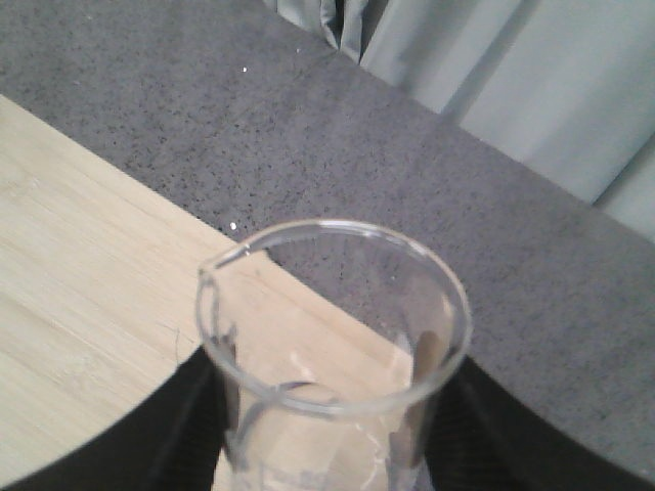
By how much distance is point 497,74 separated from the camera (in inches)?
20.90

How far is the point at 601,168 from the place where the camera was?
510 millimetres

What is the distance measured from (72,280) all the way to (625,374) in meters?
0.370

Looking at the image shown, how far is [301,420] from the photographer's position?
79 mm

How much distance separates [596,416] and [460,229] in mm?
164

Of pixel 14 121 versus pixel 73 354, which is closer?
pixel 73 354

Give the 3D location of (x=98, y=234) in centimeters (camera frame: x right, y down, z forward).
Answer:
(-12.0, 0.0, 26.1)

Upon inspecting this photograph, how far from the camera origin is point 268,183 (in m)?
0.364

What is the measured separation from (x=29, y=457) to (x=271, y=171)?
23.9cm

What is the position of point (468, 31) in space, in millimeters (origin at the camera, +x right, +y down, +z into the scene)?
(139, -206, 512)

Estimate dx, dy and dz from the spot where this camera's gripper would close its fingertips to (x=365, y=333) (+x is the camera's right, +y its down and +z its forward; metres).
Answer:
(0.009, -0.003, 0.026)

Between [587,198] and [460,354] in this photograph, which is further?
[587,198]

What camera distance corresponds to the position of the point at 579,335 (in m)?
0.379

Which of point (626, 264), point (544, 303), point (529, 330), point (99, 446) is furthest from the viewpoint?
point (626, 264)

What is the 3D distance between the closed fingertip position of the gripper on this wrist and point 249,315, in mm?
24

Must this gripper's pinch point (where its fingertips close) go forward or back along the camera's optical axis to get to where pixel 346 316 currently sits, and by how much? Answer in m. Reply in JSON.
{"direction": "forward", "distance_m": 0.029}

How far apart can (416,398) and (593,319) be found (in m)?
0.353

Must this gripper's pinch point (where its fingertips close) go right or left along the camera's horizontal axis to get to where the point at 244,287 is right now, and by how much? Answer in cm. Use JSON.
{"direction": "left", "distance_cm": 2.3}

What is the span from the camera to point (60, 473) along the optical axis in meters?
0.065

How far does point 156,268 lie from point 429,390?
0.626ft

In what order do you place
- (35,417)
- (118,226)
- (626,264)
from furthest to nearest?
(626,264) → (118,226) → (35,417)

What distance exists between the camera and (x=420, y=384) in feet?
0.342

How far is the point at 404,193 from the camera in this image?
420 mm

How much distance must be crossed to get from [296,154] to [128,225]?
0.537 ft

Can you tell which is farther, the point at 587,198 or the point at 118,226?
the point at 587,198

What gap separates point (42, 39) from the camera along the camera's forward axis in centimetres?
37.7

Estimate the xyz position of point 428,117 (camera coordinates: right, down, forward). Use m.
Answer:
(0.103, -0.124, 0.530)
